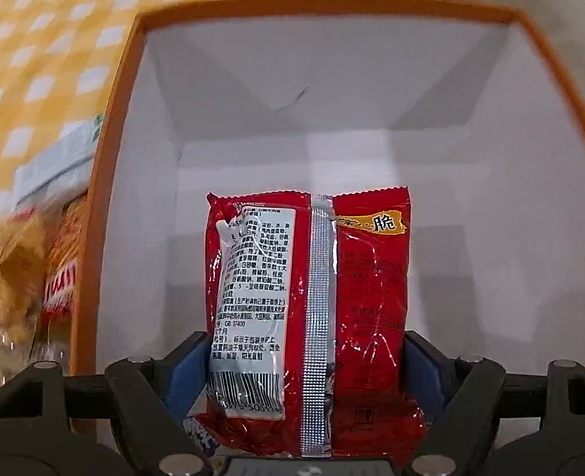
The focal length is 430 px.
What's the z-distance of the orange-rimmed box located at <325, 7> from the camera?
Options: 13.2 inches | 7.8 inches | 38.5 inches | 22.6 inches

7.8 inches

From where this photo was taken, how far away is the spot at <255, 373>?
Options: 7.8 inches | 4.8 inches

4.8 inches

Checking: how far is the red snack packet located at <308, 292> from my camera right now?
Options: 3.6 inches | 1.7 inches | 2.5 inches | 5.2 inches

5.2 inches

Estimate depth: the spot at <121, 136>.
Options: 3.5 inches | 6.5 inches | 22.0 inches | 12.0 inches

6.5 inches

What's the straight distance from the red snack packet located at <308, 292> over to the spot at <553, 58>?
Options: 6.9 inches | 3.1 inches | 4.6 inches

6.9 inches

Which of the spot at <272, 14> and the spot at <325, 321> is at the front, depth-wise?
Options: the spot at <325, 321> | the spot at <272, 14>

the spot at <325, 321>

Does the spot at <553, 58> lie beyond 20 inches of the camera?
Options: Yes | No

No

